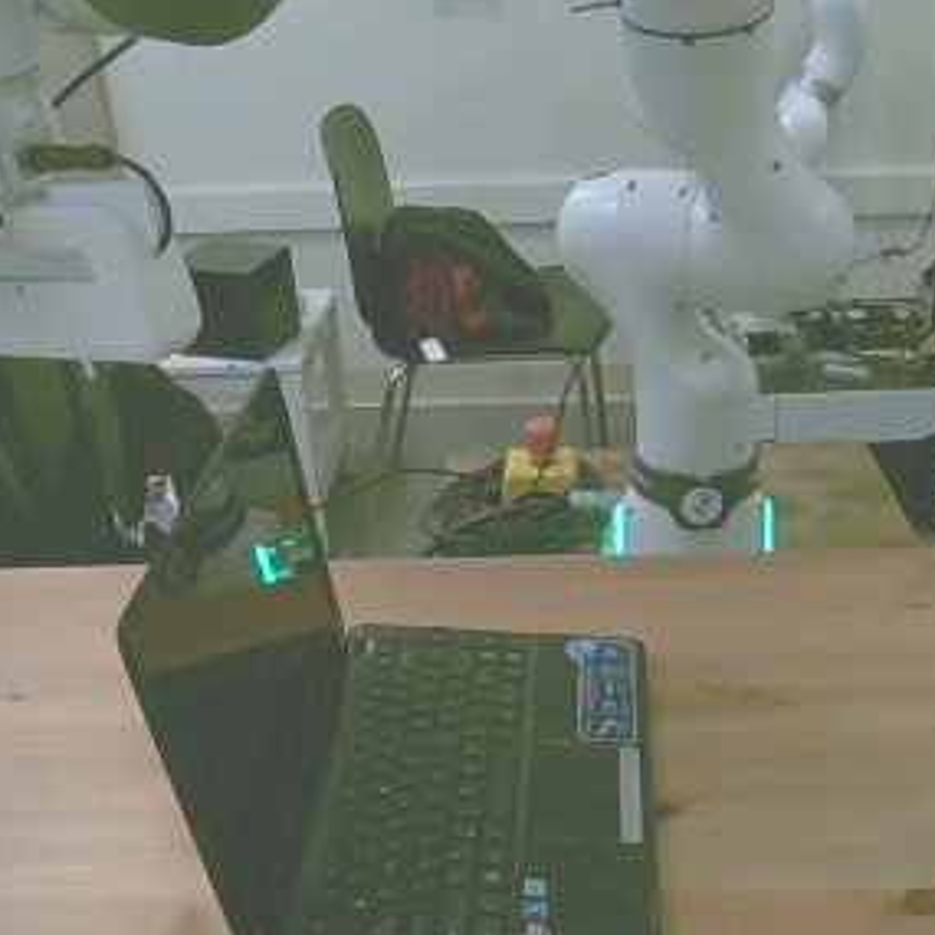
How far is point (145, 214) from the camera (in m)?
0.575
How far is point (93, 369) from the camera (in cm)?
62.9
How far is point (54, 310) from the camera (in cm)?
60.9
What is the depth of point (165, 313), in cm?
59.4
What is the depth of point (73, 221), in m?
0.575
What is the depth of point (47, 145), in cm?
59.1
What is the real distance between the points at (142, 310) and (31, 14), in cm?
14.4
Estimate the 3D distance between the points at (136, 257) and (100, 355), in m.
0.065
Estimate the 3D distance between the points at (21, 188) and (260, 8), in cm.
13.5
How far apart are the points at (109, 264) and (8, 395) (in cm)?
14.6
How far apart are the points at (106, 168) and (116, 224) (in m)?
0.025
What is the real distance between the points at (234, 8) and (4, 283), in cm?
17.1
